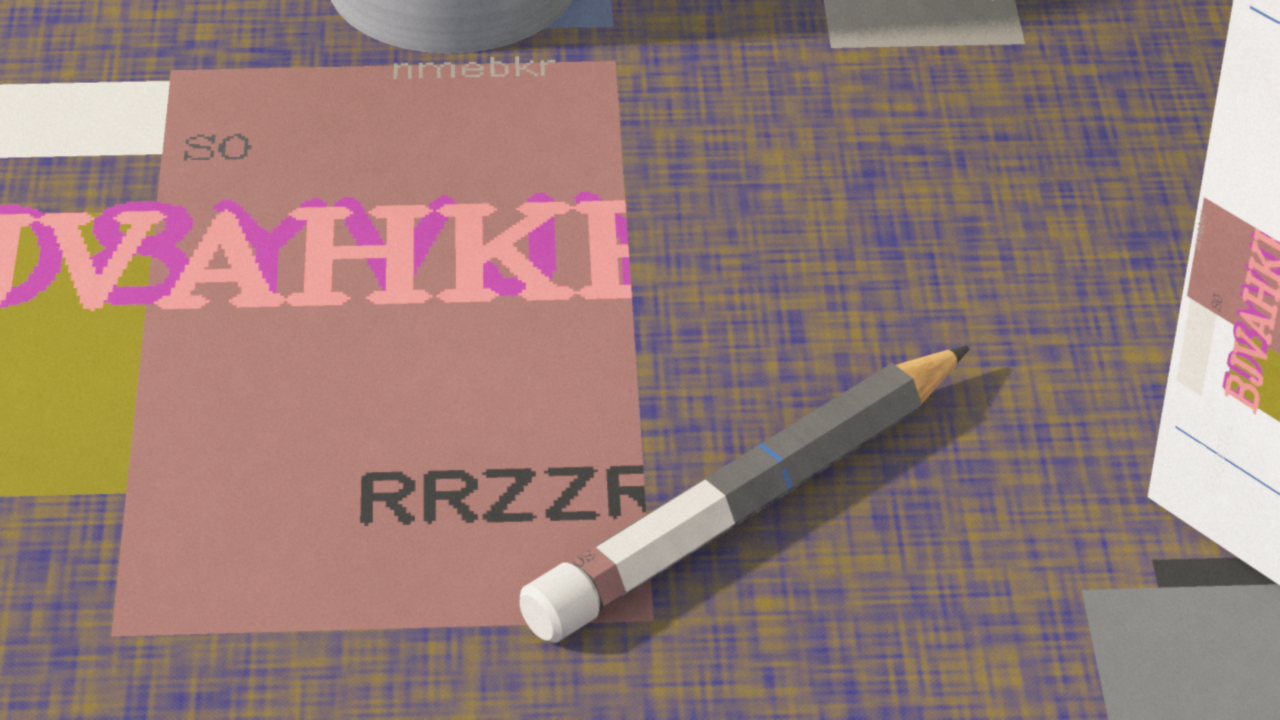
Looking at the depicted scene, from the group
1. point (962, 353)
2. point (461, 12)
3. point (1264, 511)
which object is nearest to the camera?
point (1264, 511)

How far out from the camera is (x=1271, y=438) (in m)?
0.470

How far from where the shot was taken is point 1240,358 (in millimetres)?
466

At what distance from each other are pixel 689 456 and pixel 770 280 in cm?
4.6

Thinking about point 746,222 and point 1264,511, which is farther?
point 746,222

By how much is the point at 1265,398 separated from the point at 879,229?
0.101 meters

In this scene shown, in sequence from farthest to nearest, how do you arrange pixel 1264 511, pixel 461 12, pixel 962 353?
pixel 461 12
pixel 962 353
pixel 1264 511

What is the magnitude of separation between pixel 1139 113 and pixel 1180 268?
4.4cm

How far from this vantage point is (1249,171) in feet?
1.463

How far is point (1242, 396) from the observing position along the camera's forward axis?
1.543ft

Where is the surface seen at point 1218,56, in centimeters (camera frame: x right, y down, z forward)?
(11.0, -5.8, 58.7)

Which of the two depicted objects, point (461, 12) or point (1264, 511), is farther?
point (461, 12)

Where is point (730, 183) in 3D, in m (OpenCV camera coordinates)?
(0.016, -0.032, 0.557)

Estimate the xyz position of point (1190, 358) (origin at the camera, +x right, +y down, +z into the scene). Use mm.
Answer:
(85, 0, 475)

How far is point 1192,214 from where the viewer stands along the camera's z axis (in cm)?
55.2

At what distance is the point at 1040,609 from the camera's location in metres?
0.482

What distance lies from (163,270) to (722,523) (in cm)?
11.7

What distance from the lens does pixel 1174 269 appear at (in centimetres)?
54.1

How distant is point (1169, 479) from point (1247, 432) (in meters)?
0.023

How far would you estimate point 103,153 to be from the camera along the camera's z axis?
56.2cm

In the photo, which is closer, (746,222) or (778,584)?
(778,584)

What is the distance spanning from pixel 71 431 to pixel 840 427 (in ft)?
0.414

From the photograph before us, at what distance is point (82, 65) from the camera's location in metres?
0.581
